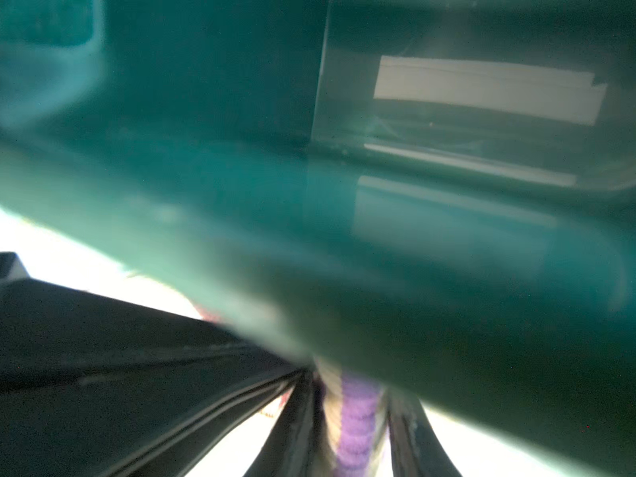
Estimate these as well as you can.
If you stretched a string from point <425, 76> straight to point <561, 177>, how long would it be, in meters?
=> 0.050
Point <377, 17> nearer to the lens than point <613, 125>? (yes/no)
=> no
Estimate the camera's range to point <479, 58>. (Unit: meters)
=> 0.074
